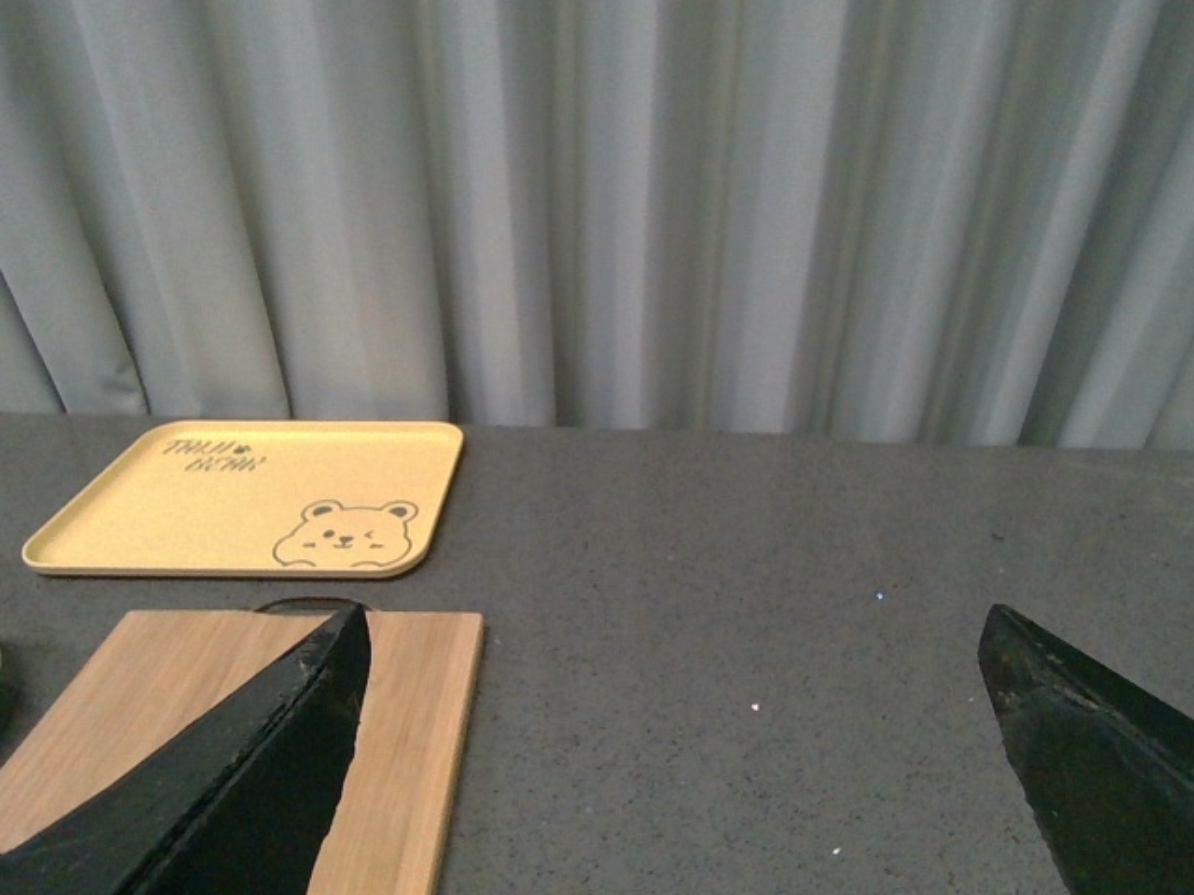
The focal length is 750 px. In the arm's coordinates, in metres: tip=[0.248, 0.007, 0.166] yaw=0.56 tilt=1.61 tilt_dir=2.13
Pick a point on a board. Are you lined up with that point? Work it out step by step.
Board: pixel (420, 726)
Where the gripper would land, going straight down: below the image
Offset right in the image ≈ -0.112 m
Offset up in the image ≈ 0.212 m
Image right, in the arm's axes = (cos(yaw), sin(yaw)) = (cos(0.56), sin(0.56)) = (0.847, 0.531)
Image up, in the arm's axes = (-sin(yaw), cos(yaw)) = (-0.531, 0.847)
Move = offset right · image right + offset up · image up = -0.112 · (0.847, 0.531) + 0.212 · (-0.531, 0.847) = (-0.207, 0.120) m
Goal = tip + move = (0.248, 0.007) + (-0.207, 0.120) = (0.041, 0.127) m
Distance to move = √((-0.207)² + 0.120²) = 0.239 m
Lined up (within 0.02 m)? 0.239 ≥ 0.02, so no
